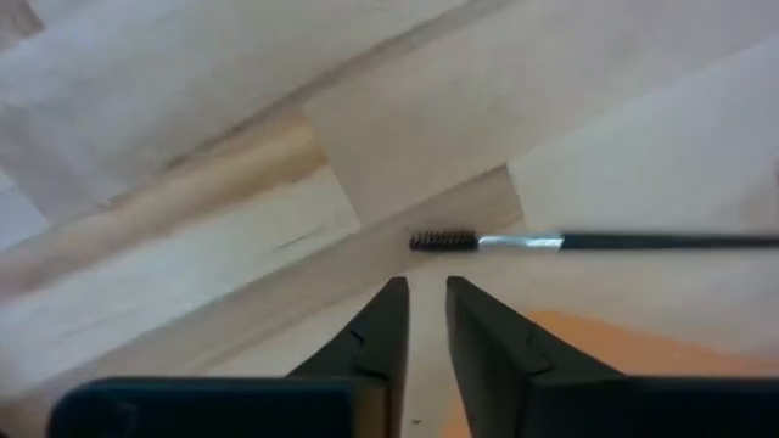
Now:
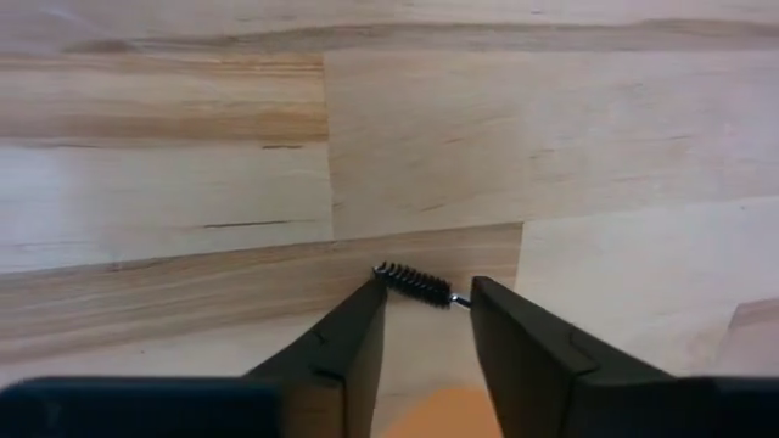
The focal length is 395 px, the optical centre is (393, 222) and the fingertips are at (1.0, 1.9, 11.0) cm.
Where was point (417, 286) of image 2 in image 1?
[445, 243]
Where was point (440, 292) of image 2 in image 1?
[466, 241]
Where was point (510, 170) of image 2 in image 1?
[475, 129]
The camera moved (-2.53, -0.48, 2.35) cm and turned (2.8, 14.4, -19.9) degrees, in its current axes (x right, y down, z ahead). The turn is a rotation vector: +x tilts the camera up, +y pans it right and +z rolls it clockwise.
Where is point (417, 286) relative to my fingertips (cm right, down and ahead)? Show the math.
Match in image 1: (445, 243)
Lens distortion: small
Without the rotation = (445, 243) rotated by (-2.8, -14.4, 19.9) degrees = (333, 262)
Shift in x = 333 - 417 = -84 px
Pixels from centre = 333 - 393 = -60 px
Depth = (focal length * move right - pixels from centre * move ahead) / shift = (395 * (-2.53) - (-60) * 2.35) / (-84) = (-999.35 - (-141)) / (-84) = -858.35 / (-84) = 10.2 cm
Right of the camera = (x - centre x) * depth / focal length = (417 - 393) * 10.2 / 395 = 0.6 cm
Down from the camera = (y - centre y) * depth / focal length = (286 - 222) * 10.2 / 395 = 1.7 cm
From the fingertips = (right, down, depth) - fingertips = (0.6, 1.7, 10.2) - (1.0, 1.9, 11.0) = (-0.4, -0.2, -0.8) cm
If I closed now, would that point be between the fingertips? yes
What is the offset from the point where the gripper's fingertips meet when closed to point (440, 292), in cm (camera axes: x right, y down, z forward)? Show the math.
Match in image 1: (466, 241)
Lens distortion: small
Without the rotation = (466, 241) rotated by (-2.8, -14.4, 19.9) degrees = (354, 266)
Shift in x = 354 - 440 = -86 px
Pixels from centre = 354 - 393 = -39 px
Depth = (focal length * move right - pixels from centre * move ahead) / shift = (395 * (-2.53) - (-39) * 2.35) / (-86) = (-999.35 - (-91.65)) / (-86) = -907.7 / (-86) = 10.6 cm
Right of the camera = (x - centre x) * depth / focal length = (440 - 393) * 10.6 / 395 = 1.3 cm
Down from the camera = (y - centre y) * depth / focal length = (292 - 222) * 10.6 / 395 = 1.9 cm
From the fingertips = (right, down, depth) - fingertips = (1.3, 1.9, 10.6) - (1.0, 1.9, 11.0) = (0.3, 0.0, -0.4) cm
If I closed now, would that point be between the fingertips? yes
